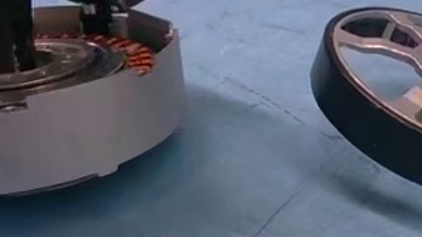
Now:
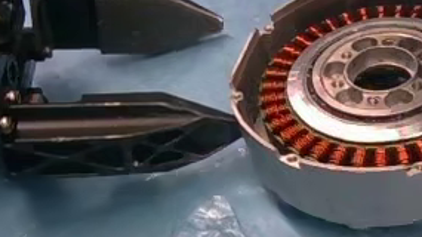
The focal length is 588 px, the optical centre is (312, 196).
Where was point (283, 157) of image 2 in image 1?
moved
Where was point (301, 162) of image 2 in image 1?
moved
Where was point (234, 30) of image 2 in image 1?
out of view
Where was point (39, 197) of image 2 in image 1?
out of view
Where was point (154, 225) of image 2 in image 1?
out of view
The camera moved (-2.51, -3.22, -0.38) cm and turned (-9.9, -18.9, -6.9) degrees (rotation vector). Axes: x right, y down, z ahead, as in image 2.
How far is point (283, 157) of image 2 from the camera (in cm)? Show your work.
In image 1: it moved, so can't triangulate
Estimated depth ≈ 16.5 cm
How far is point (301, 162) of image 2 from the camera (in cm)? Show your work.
In image 1: it moved, so can't triangulate
Estimated depth ≈ 16.0 cm
